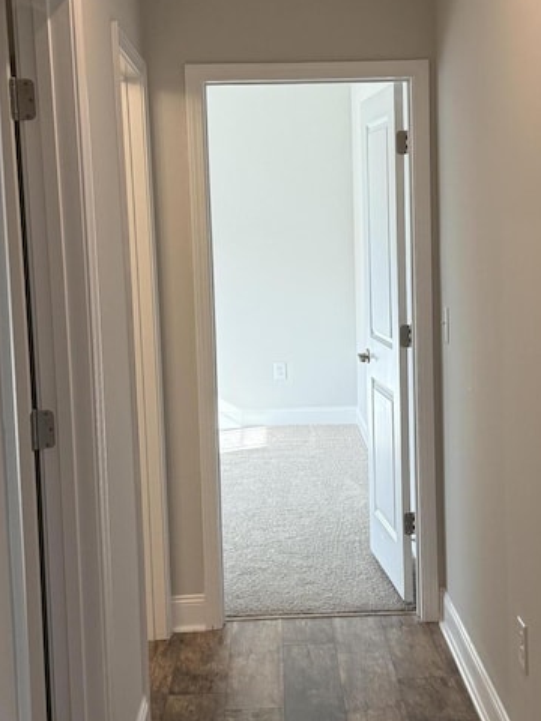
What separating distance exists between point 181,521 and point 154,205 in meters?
1.17

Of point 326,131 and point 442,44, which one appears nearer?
point 442,44

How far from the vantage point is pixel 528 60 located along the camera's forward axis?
237 centimetres

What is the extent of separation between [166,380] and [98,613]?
5.06 ft

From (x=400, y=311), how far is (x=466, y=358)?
25.8 inches

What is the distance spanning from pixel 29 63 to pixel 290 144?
18.3 feet

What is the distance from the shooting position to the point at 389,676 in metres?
3.41

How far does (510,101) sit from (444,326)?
1229 millimetres

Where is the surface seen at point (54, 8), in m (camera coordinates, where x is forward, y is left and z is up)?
(2.22, 0.46, 0.75)

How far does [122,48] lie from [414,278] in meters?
1.35

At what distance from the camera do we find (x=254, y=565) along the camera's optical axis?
181 inches

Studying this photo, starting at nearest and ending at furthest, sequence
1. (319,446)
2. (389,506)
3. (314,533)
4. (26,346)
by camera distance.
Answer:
1. (26,346)
2. (389,506)
3. (314,533)
4. (319,446)

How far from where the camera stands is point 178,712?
3.26m

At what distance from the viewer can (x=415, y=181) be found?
12.2 feet

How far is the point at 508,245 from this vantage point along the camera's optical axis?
8.57 ft

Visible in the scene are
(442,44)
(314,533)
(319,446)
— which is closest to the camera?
(442,44)

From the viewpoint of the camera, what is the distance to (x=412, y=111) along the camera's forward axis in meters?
3.70

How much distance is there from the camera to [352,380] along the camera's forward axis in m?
7.87

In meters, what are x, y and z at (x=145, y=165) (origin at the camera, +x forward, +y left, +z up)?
(3.56, 0.43, 0.66)

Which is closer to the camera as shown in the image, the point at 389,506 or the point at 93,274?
the point at 93,274

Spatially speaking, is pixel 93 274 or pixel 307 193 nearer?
pixel 93 274

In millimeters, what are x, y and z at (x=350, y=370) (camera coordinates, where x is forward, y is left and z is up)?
(7862, -612, -73)

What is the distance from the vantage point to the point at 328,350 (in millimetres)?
7829
